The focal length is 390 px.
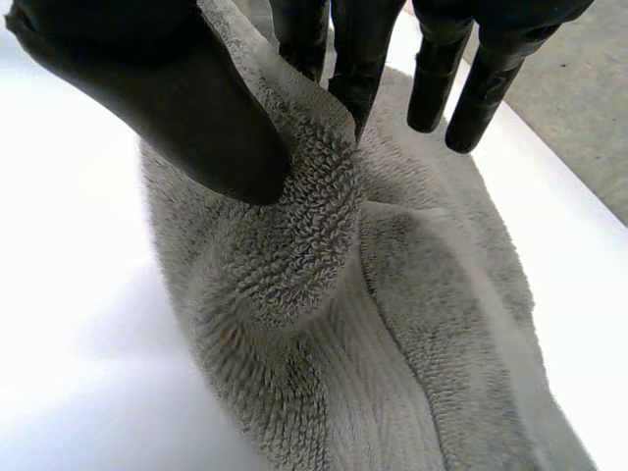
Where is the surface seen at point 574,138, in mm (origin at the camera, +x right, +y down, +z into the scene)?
(427, -151, 619)

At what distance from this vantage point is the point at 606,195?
1.896 feet

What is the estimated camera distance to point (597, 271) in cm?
43.1

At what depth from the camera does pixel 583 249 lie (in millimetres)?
452

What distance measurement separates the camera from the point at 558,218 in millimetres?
482

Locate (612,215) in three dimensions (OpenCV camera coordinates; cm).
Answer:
(44.4, -2.5, 56.2)

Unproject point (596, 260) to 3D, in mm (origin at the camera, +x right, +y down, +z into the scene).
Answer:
(334, 33, 448)

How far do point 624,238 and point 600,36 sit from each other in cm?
32.2

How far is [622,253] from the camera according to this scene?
0.488 metres

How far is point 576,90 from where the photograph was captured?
62.1 cm

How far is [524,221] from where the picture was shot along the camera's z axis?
44.4 cm

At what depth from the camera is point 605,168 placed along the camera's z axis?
1.908 feet

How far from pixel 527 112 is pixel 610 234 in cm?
27.6

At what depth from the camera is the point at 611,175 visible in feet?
1.883
